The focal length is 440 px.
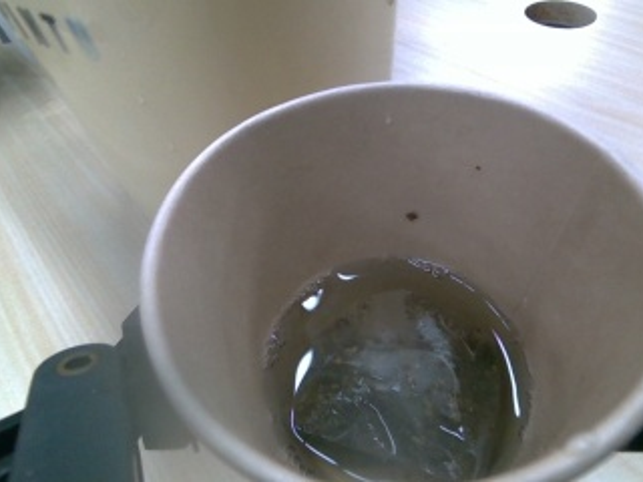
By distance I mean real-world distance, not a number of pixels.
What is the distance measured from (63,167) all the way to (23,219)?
0.040 m

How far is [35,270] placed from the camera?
19.9cm

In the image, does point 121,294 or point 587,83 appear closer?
point 121,294

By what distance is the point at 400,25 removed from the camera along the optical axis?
1.056 feet

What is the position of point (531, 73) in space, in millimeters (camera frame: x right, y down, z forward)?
(130, -104, 264)

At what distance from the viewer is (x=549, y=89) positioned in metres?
0.251

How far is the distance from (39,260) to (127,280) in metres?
0.048

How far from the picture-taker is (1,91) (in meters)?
0.313

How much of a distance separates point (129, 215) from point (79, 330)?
63 mm

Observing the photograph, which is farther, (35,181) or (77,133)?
(77,133)

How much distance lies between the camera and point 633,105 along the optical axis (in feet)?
0.767

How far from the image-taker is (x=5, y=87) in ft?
1.039

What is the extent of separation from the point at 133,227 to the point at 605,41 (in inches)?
12.39

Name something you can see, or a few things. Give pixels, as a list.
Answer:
- paper cup (416, 292)

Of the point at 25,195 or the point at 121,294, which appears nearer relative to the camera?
the point at 121,294

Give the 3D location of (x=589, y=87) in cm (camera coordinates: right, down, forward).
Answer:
(15.8, -9.0, 24.8)

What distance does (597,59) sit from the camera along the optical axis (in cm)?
26.7

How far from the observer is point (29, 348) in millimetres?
173
